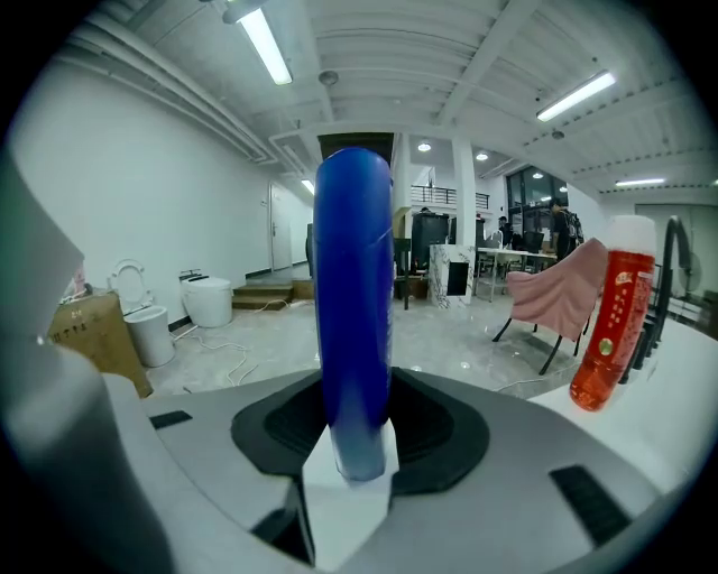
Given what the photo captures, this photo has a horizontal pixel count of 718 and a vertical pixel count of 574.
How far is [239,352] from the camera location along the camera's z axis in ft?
3.693

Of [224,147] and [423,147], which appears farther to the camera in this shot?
[423,147]

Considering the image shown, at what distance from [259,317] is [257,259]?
1.795m

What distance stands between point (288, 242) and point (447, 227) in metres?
3.961

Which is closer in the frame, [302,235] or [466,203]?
[466,203]

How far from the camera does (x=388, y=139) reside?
8.233 ft

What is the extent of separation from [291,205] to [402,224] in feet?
11.824

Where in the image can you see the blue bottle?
(352, 290)

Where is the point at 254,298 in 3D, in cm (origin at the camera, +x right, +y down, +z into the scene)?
(-151.7, 23.2, 217.8)

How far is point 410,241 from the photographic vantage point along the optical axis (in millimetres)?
1881

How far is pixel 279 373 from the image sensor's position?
947mm

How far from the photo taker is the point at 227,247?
2229 millimetres

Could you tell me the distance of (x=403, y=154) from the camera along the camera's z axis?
2346 millimetres

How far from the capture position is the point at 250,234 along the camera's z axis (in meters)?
2.819

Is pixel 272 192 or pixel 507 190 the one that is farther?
pixel 507 190

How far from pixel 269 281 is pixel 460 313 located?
114.90 inches

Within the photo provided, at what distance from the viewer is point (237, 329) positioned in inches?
59.33

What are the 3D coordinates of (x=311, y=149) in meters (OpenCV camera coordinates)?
(-0.923, -2.502, 2.633)
